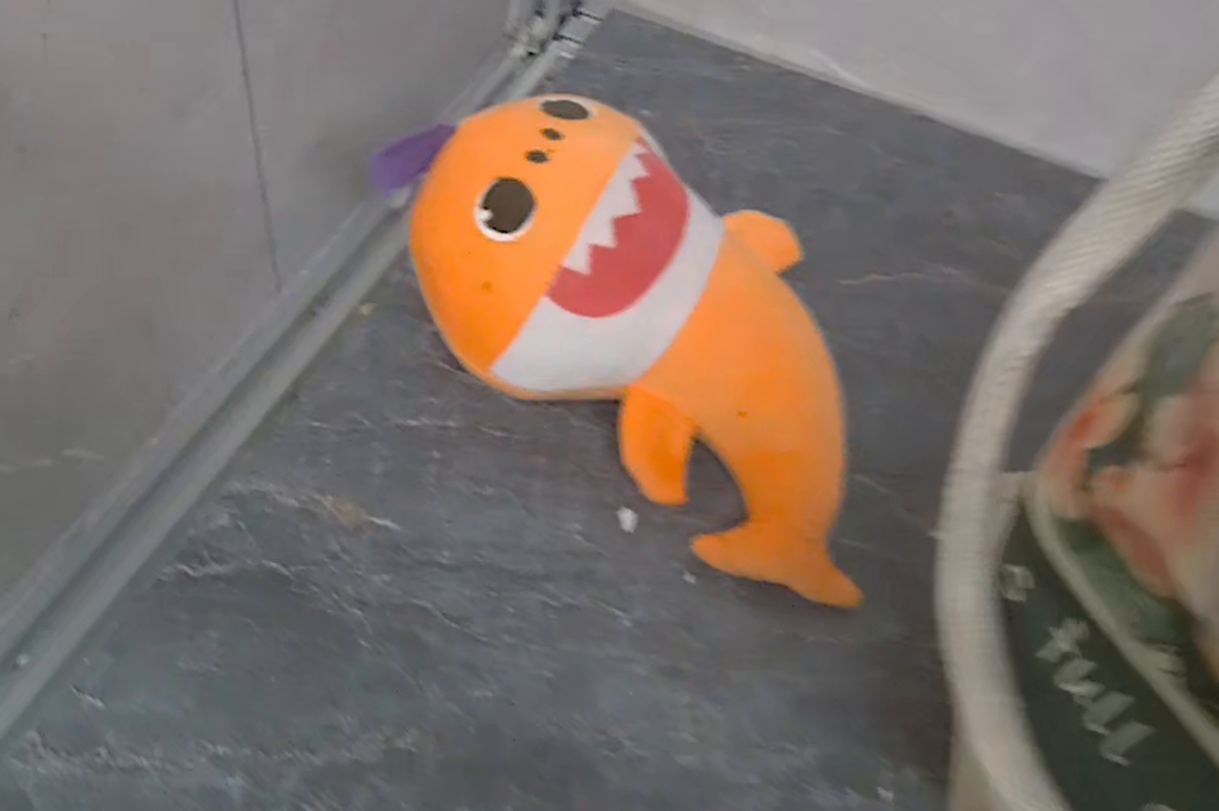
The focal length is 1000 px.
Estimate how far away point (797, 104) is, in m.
0.576
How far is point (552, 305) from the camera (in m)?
0.375
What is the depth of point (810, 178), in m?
0.544
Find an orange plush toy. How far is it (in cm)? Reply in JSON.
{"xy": [596, 290], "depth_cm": 37.5}
